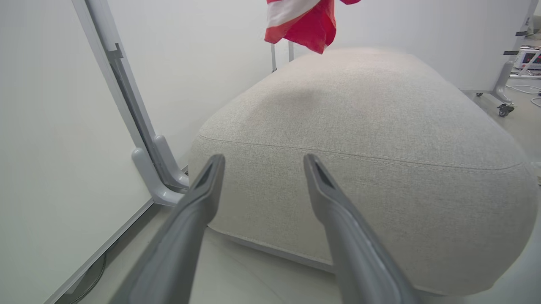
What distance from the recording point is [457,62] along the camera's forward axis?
109.8cm

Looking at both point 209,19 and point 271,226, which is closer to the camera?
point 271,226

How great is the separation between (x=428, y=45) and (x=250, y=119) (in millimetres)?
1270

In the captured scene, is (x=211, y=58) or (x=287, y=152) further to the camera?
(x=211, y=58)

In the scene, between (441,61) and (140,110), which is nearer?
(140,110)

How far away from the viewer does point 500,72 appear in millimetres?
1046

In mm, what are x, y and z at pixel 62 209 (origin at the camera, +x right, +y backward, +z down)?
(-442, -412, 136)

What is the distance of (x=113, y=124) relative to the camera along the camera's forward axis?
50.0cm

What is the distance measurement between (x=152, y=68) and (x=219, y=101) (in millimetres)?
349

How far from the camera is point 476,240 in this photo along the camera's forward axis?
24.6 centimetres

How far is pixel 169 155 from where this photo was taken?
67.2 cm

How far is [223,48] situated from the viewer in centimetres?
89.5

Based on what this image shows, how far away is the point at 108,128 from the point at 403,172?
616 mm

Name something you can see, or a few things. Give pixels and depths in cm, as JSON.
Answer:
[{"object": "seat", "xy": [359, 126], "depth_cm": 31.3}]

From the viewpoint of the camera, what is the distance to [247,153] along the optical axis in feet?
1.13

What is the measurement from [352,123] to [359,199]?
11.4cm

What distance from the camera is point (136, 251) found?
1.846ft

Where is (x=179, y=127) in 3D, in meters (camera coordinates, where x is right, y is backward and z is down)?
(-0.317, -0.714, -0.063)
